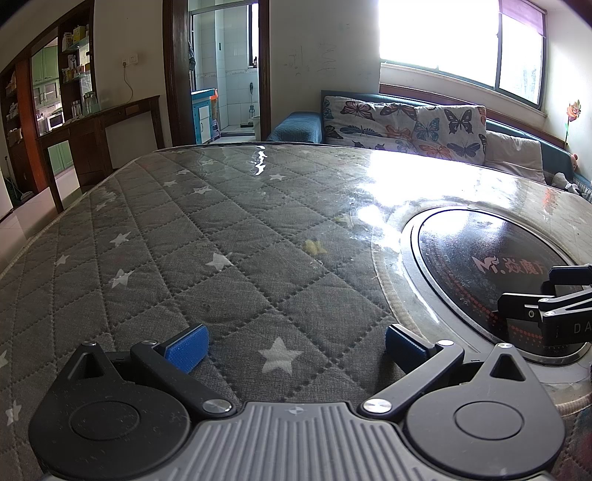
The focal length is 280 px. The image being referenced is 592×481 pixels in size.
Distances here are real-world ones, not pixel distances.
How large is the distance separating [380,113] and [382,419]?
5.996ft

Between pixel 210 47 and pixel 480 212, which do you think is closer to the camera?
pixel 480 212

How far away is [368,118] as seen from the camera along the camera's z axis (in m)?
1.532

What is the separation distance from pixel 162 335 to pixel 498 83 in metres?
3.303

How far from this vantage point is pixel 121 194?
0.342m

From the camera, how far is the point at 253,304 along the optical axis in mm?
182

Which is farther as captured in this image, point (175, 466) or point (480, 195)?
point (480, 195)

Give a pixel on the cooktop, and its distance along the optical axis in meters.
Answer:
(492,274), 0.213 meters

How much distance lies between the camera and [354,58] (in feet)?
4.975

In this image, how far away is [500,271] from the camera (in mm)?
217

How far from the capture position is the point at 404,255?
0.768ft

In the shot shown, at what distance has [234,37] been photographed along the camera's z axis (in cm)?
297.5

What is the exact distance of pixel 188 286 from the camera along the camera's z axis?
0.195 metres

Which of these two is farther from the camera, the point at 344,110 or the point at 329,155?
the point at 344,110

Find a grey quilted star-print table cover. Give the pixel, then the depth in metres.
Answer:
[208,236], 0.249 metres

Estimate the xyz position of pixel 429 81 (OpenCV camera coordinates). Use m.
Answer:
(1.194, -1.637, 1.876)

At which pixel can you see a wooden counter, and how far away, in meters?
(99, 129), 1.304 meters

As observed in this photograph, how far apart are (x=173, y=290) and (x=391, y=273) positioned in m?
0.169

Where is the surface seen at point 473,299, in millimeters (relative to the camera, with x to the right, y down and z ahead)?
(143, 29, 190)

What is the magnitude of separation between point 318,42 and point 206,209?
6.256ft
